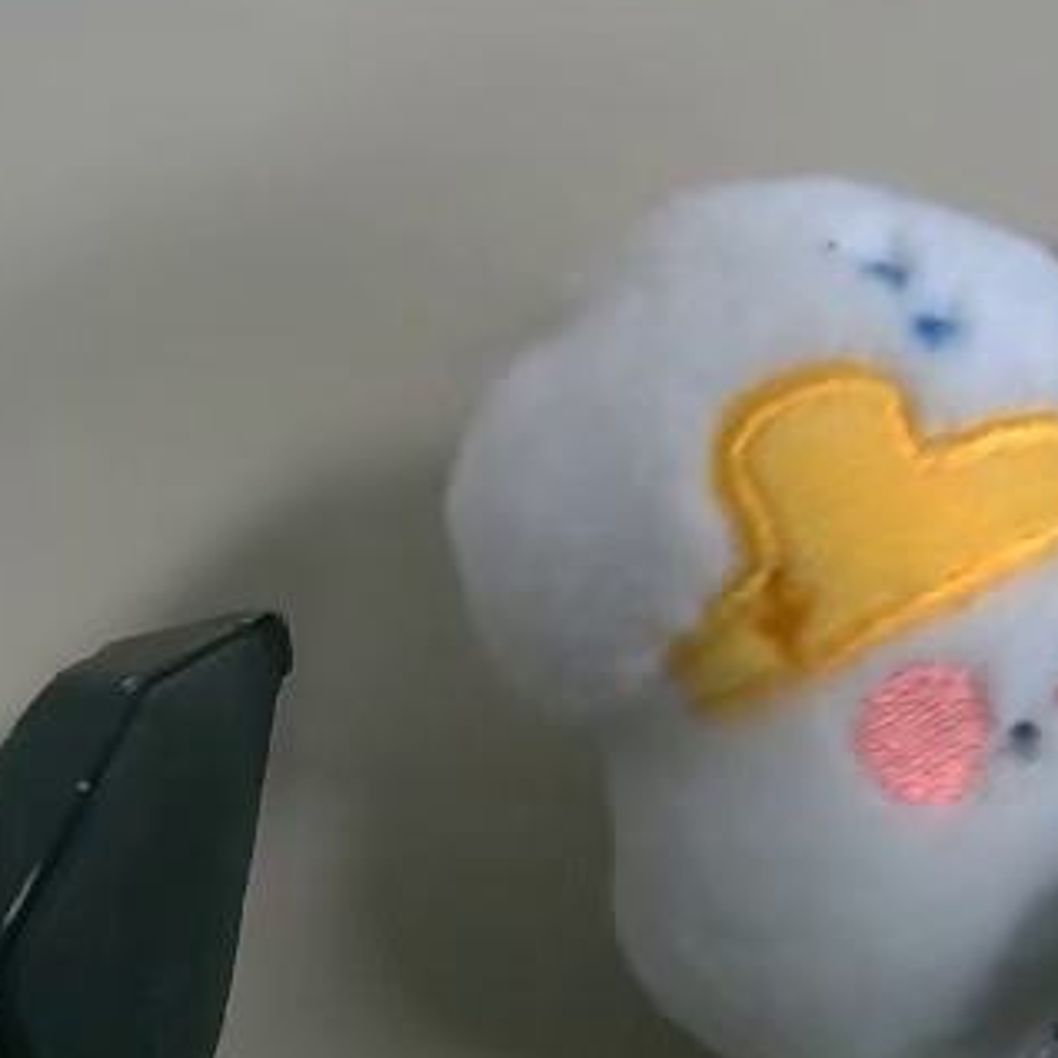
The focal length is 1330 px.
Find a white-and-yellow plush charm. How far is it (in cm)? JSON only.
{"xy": [833, 640], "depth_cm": 8.1}
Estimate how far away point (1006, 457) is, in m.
0.086
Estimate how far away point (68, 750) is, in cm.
7.1
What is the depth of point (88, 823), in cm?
6.7
